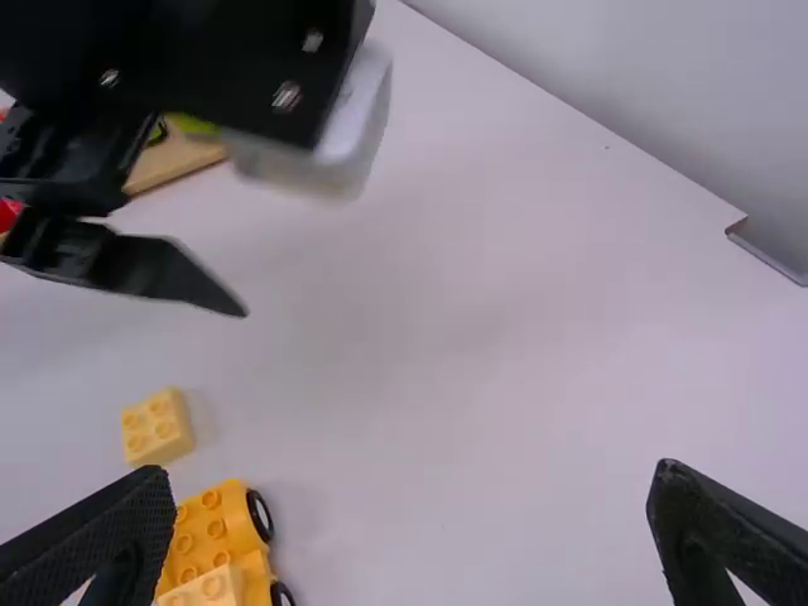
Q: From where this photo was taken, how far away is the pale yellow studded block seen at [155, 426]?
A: About 0.283 m.
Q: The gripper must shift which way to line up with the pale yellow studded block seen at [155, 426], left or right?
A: Left.
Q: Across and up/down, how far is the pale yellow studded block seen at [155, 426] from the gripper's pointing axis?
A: Left by 0.145 m, down by 0.112 m.
